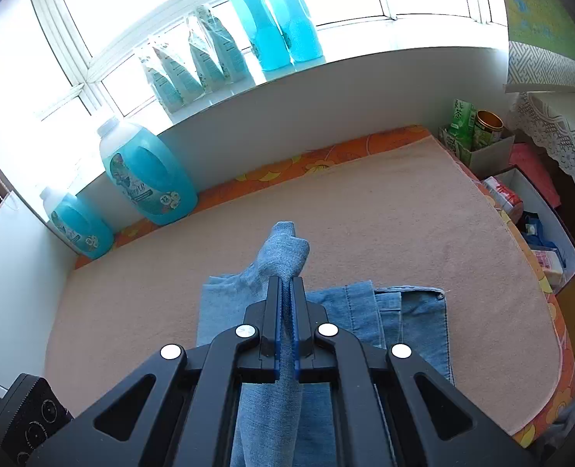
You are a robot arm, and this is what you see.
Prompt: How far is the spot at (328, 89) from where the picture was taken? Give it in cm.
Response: 40.5cm

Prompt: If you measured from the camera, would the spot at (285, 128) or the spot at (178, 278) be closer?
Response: the spot at (178, 278)

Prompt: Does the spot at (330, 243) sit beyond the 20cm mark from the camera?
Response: yes

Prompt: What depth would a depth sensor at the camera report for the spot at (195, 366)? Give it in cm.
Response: 6.3cm

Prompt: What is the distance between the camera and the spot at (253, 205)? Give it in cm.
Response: 45.7cm

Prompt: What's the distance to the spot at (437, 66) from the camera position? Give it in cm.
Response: 35.2cm

